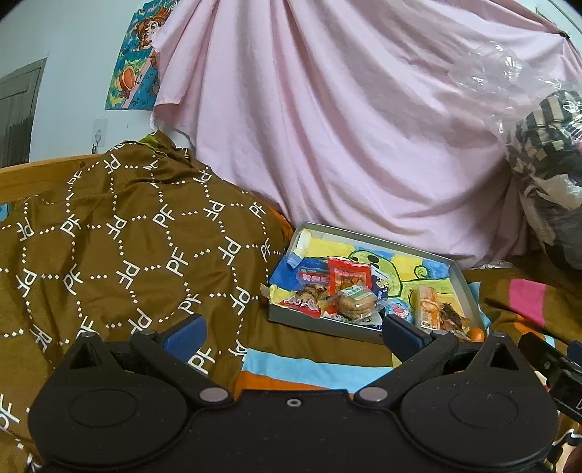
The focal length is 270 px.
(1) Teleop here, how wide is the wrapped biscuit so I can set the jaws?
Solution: 0.056 meters.
